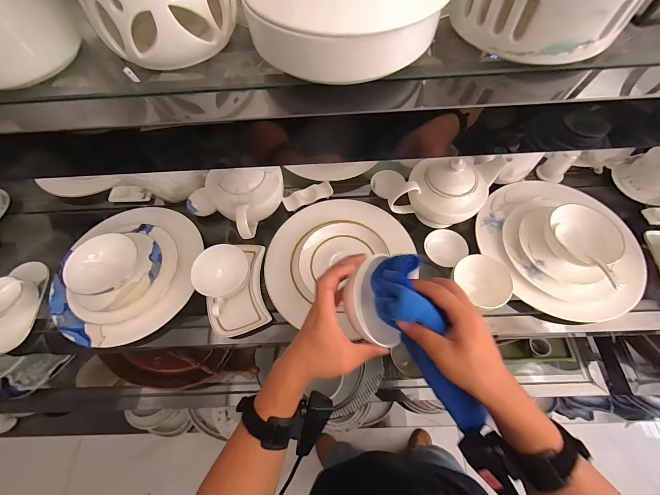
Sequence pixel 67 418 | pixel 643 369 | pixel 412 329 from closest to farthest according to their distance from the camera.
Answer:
pixel 412 329 → pixel 643 369 → pixel 67 418

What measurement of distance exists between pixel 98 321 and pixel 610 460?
6.397 ft

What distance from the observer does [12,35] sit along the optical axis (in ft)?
0.72

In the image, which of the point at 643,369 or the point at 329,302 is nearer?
the point at 329,302

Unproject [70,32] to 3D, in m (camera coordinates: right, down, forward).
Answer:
(-0.220, -0.182, 0.247)

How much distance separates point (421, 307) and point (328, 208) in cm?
31.6

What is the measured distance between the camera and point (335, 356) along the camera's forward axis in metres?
0.32

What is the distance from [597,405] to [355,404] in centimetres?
105.3

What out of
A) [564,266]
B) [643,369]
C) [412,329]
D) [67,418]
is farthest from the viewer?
[67,418]

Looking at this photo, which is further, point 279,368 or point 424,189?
point 424,189

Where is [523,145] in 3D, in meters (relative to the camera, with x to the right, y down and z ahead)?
(1.138, -0.601, 1.717)

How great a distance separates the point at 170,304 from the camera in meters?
0.53

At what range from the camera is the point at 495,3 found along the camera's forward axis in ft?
0.63

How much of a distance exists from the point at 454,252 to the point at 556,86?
32.6 cm

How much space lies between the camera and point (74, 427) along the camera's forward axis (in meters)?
1.23

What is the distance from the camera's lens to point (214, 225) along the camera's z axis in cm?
64.1

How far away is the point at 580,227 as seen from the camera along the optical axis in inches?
18.90

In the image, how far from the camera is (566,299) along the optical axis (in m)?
0.47

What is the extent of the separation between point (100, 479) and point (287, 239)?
4.985 ft

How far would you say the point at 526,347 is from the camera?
2.480 ft

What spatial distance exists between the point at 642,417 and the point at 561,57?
1.77 meters

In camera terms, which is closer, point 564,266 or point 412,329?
point 412,329

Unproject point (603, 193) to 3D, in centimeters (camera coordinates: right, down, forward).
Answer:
(54.9, -10.9, 58.6)
